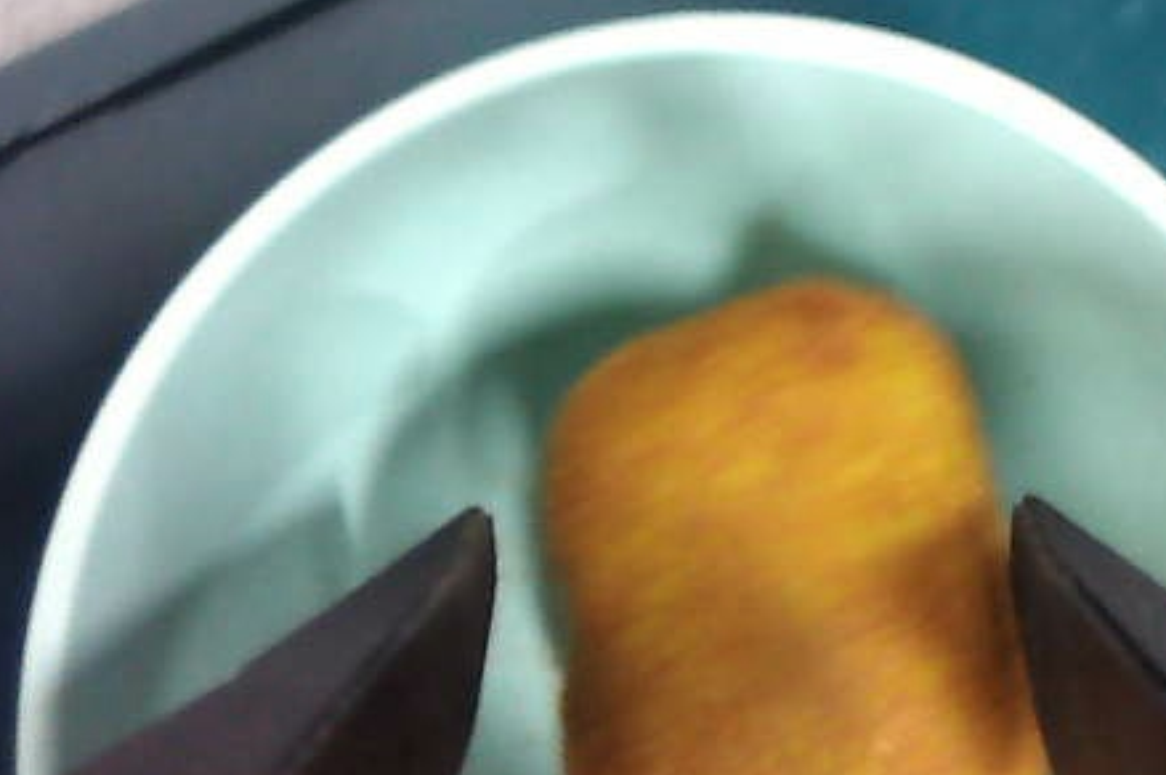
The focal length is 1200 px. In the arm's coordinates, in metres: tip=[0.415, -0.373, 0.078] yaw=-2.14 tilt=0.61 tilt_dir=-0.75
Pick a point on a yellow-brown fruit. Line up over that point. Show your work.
Yellow-brown fruit: pixel (787, 579)
Spot straight below the gripper: (768, 538)
Error right in the picture ~ 0.000 m
Error up in the picture ~ -0.004 m
Picture right, in the arm's axes = (cos(yaw), sin(yaw)) = (cos(-2.14), sin(-2.14)) = (-0.539, -0.842)
Picture up, in the arm's axes = (-sin(yaw), cos(yaw)) = (0.842, -0.539)
Move = error right * picture right + error up * picture up = 0.000 * (-0.539, -0.842) + (-0.004) * (0.842, -0.539) = (-0.003, 0.002) m
Target = tip + move = (0.415, -0.373) + (-0.003, 0.002) = (0.412, -0.371) m
Distance to move = sqrt((-0.003)**2 + 0.002**2) = 0.004 m
Lined up to begin with (within 0.02 m)? 0.004 < 0.02, so yes
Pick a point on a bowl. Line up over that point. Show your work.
Bowl: pixel (686, 181)
Spot straight below the gripper: (768, 538)
Error right in the picture ~ -0.008 m
Error up in the picture ~ 0.042 m
Picture right, in the arm's axes = (cos(yaw), sin(yaw)) = (cos(-2.14), sin(-2.14)) = (-0.539, -0.842)
Picture up, in the arm's axes = (-sin(yaw), cos(yaw)) = (0.842, -0.539)
Move = error right * picture right + error up * picture up = -0.008 * (-0.539, -0.842) + 0.042 * (0.842, -0.539) = (0.040, -0.016) m
Target = tip + move = (0.415, -0.373) + (0.040, -0.016) = (0.455, -0.389) m
Distance to move = sqrt(0.040**2 + (-0.016)**2) = 0.043 m
Lined up to begin with (within 0.02 m)? 0.043 >= 0.02, so no
